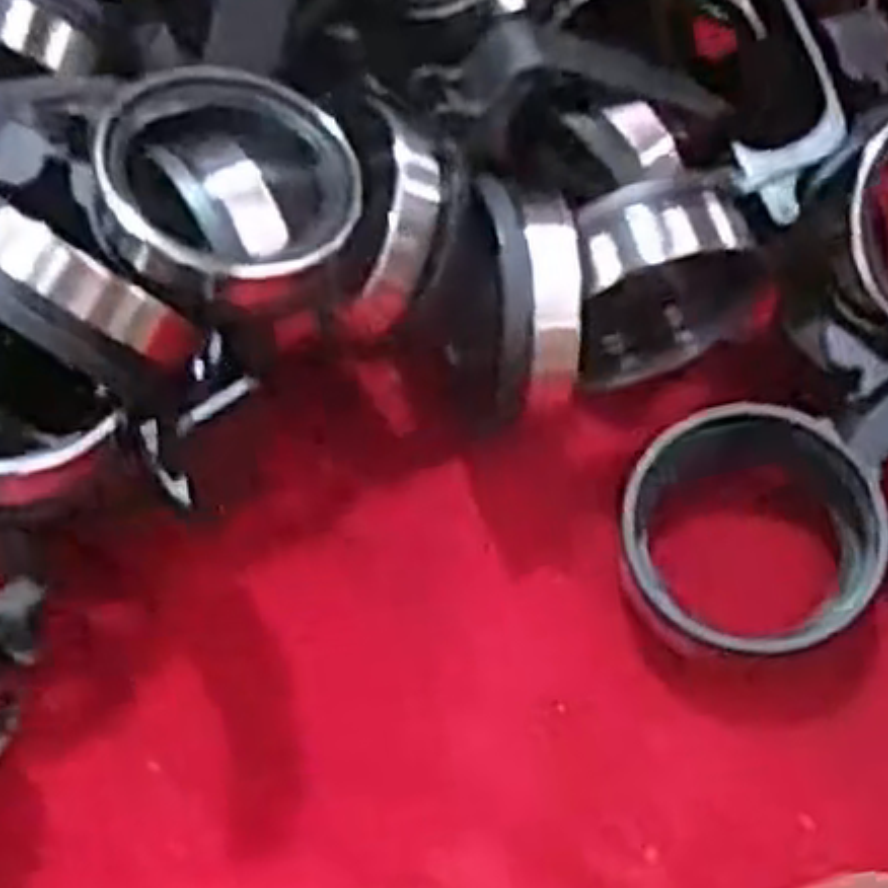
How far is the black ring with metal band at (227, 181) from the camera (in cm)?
39.1
